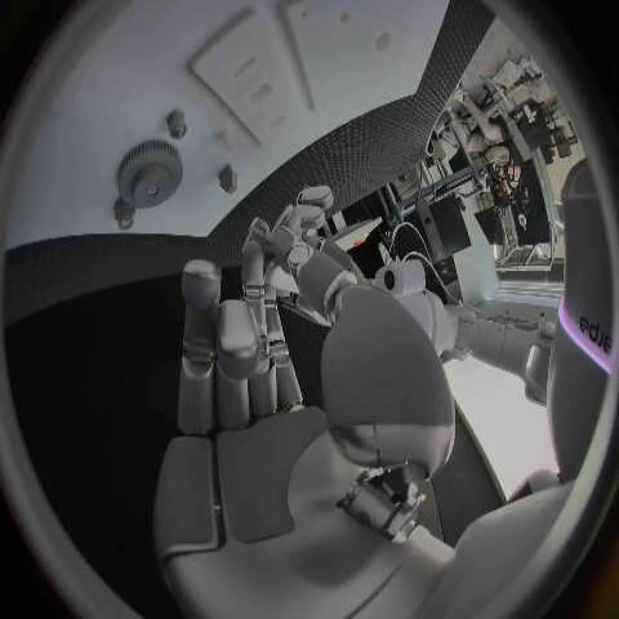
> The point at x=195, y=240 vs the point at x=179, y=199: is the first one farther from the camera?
yep
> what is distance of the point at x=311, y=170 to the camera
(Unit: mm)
271
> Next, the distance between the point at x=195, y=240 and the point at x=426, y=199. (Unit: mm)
1300
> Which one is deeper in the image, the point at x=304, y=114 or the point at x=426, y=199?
point at x=426, y=199
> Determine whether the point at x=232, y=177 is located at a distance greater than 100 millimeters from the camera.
yep
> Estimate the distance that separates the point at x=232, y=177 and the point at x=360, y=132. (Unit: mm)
204
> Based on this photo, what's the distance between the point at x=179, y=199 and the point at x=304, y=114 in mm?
162
